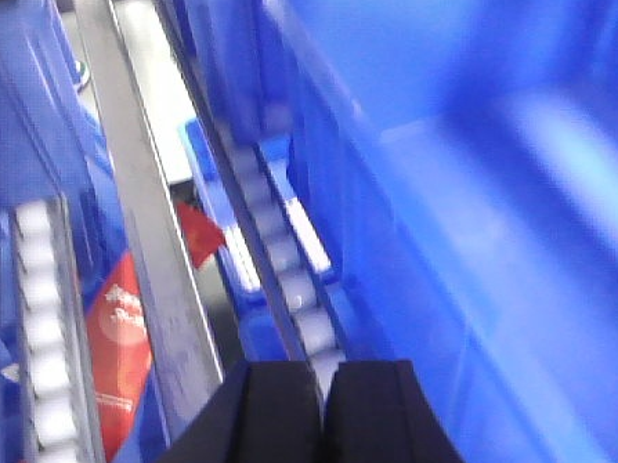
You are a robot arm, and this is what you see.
Prompt: More than 0.2 m between the camera and the spot at (342, 162)?
Response: Yes.

Prompt: More than 0.77 m between the camera and the spot at (535, 343)?
Response: No.

Prompt: More than 0.11 m between the camera and the spot at (564, 420)?
Response: Yes.

Prompt: More than 0.2 m between the camera and the spot at (452, 69)?
Response: Yes.

Prompt: More than 0.68 m between the camera and the spot at (78, 362)?
Response: No.

Prompt: More than 1 m between the camera and the spot at (556, 205)?
Response: No.

